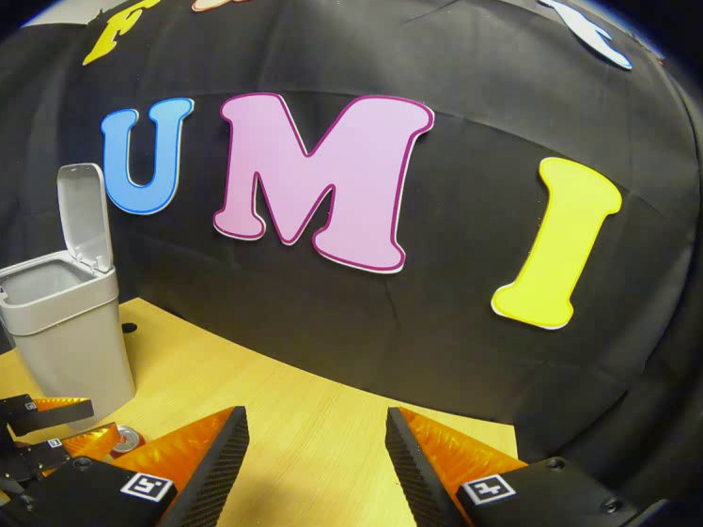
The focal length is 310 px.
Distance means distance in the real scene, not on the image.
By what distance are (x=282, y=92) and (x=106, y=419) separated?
28.04 inches

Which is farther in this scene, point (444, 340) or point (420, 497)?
point (444, 340)

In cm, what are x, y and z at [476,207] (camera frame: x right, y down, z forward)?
(17.9, -9.4, 40.2)

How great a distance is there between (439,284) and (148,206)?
0.62 meters

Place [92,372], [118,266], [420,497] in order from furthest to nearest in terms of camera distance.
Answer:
1. [118,266]
2. [92,372]
3. [420,497]

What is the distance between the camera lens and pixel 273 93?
0.41 meters

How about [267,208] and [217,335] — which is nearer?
[267,208]

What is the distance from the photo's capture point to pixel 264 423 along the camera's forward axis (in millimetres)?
446

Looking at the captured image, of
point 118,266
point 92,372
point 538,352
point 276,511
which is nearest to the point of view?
point 276,511

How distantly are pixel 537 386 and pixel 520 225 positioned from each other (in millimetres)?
352

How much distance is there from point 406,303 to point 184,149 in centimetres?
52.7

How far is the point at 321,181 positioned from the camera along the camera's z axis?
1.453ft

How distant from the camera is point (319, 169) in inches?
17.23

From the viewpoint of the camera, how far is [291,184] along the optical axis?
457mm

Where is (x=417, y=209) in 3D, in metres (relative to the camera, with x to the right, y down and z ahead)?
(0.097, -0.090, 0.425)

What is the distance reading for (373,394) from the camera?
1.917ft

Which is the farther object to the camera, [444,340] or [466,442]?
[444,340]

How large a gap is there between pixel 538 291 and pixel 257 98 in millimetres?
572

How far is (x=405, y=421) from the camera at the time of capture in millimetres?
123

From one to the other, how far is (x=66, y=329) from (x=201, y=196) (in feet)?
1.20

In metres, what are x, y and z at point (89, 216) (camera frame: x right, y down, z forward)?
(-0.398, -0.099, 0.333)

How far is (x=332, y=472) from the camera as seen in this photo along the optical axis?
37.1 centimetres

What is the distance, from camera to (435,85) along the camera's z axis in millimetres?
359
